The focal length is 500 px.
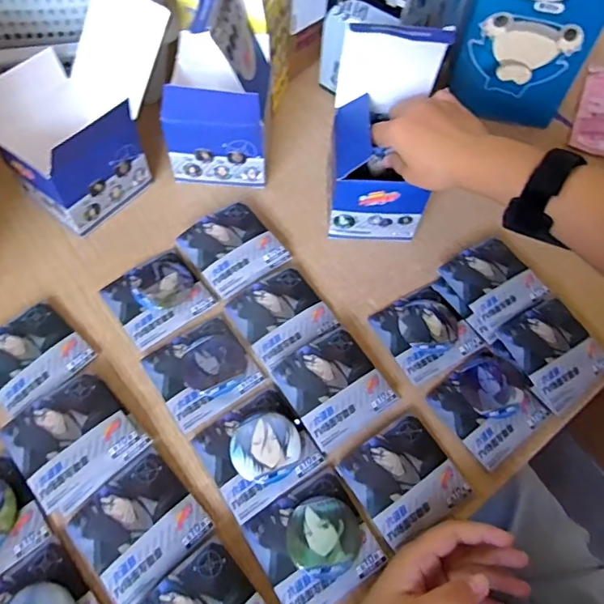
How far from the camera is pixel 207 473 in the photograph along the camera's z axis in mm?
409

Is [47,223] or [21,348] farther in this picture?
[47,223]

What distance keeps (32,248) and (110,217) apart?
8.3cm

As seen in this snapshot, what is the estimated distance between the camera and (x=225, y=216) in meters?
0.510

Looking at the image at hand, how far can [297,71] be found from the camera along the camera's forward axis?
643 millimetres

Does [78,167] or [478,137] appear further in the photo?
[78,167]

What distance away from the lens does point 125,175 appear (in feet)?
1.680

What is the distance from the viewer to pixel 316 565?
1.201 ft

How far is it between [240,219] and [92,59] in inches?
8.25

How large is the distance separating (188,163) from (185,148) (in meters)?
0.021

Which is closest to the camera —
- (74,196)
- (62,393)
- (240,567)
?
(240,567)

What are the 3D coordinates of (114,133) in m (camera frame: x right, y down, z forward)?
(-0.175, -0.158, 0.464)

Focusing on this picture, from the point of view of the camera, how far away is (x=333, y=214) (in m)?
0.499

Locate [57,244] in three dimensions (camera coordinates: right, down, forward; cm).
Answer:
(-25.1, -5.9, 51.1)

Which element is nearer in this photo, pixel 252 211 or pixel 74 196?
pixel 74 196

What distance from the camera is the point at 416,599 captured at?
12.95 inches

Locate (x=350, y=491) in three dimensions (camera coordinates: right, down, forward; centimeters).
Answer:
(4.0, 15.4, 40.4)

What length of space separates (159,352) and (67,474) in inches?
4.76

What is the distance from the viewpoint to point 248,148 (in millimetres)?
508

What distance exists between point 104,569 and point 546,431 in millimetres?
381

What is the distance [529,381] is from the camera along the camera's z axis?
452mm

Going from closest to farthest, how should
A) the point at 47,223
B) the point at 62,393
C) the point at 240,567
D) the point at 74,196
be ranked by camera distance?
the point at 240,567 < the point at 62,393 < the point at 74,196 < the point at 47,223

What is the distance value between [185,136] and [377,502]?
0.385 metres
